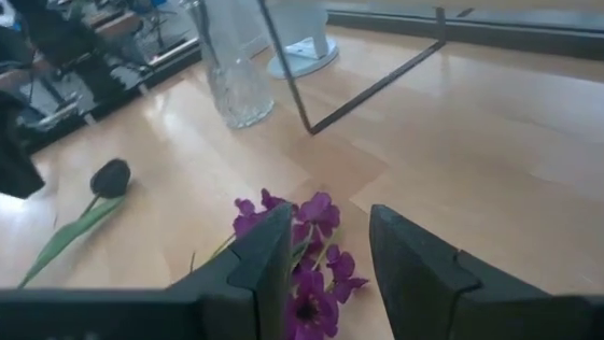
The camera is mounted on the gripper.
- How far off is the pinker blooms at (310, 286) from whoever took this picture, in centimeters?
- 15.1 centimeters
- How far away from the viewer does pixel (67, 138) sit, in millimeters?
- 609 millimeters
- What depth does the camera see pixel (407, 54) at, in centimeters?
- 42.7 centimeters
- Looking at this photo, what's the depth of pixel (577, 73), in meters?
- 0.297 meters
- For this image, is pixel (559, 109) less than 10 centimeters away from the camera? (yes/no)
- No
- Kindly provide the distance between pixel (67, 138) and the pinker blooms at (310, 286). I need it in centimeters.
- 63.3 centimeters
